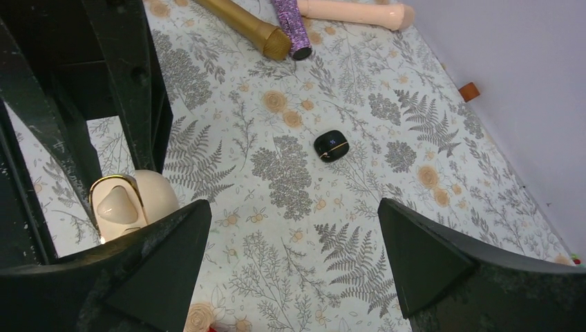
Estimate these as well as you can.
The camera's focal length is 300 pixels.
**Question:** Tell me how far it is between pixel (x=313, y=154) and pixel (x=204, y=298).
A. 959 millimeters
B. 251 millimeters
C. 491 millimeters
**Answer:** B

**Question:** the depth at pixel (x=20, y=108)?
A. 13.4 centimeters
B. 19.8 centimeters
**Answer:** A

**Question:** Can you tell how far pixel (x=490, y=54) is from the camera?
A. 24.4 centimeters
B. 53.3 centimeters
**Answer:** B

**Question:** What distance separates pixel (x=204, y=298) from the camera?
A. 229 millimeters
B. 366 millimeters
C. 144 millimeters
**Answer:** B

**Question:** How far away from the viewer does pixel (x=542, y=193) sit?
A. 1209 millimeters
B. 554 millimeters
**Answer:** B

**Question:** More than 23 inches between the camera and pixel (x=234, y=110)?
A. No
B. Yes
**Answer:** A

